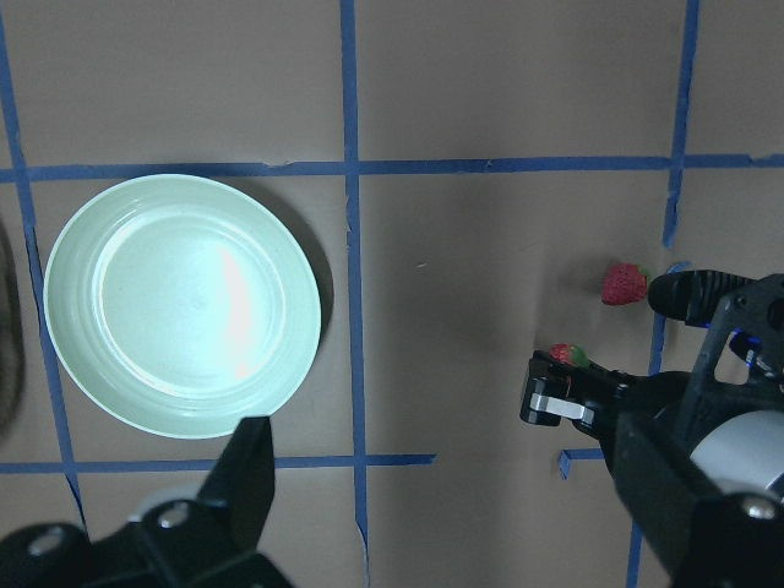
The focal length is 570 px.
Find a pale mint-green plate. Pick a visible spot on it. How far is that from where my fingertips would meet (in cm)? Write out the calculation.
Where the fingertips would meet: at (443, 430), depth ≈ 15.9 cm
Pale mint-green plate: at (184, 309), depth ≈ 43.8 cm
Forward = object depth - fingertip depth = 43.8 - 15.9 = 27.9 cm
Right of the fingertips ≈ -17.8 cm
Down from the fingertips ≈ -2.5 cm
Total distance = √(forward² + right² + down²) = √(27.9² + (-17.8)² + (-2.5)²) = 33.2 cm
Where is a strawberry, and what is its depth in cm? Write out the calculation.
Position in the image: (625, 287)
Edges: (625, 263), (625, 304)
Span in the image = 304 - 263 = 41 px
True span ≈ 3.0 cm
Depth = focal length × true span / span in the image = 570 × 3.0 / 41 = 41.7 cm
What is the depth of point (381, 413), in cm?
46.7
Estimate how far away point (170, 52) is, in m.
0.40
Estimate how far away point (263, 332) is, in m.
0.44
